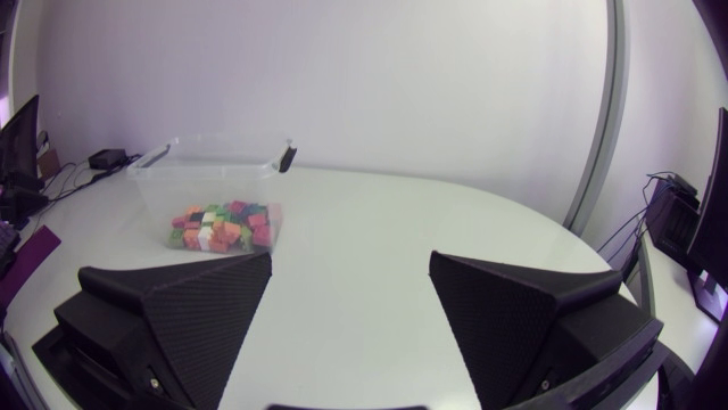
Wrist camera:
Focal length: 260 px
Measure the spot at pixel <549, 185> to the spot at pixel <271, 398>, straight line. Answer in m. roughly 0.959 meters
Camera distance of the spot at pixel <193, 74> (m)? Roughly 0.678 meters from the viewpoint.
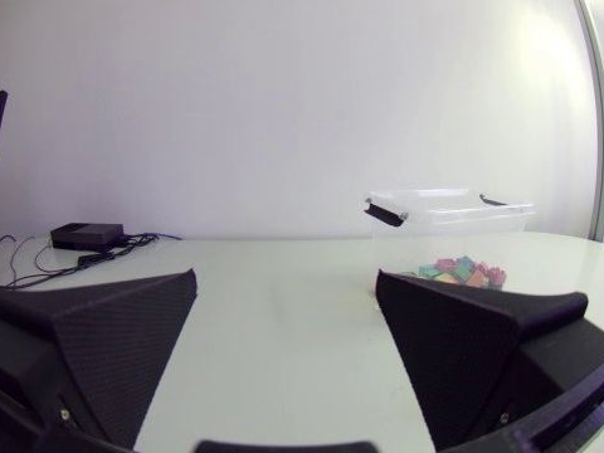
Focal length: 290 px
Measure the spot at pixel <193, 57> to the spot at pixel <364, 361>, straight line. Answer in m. roughly 0.833 meters
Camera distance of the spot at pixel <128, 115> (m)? Roughly 0.702 meters from the viewpoint.
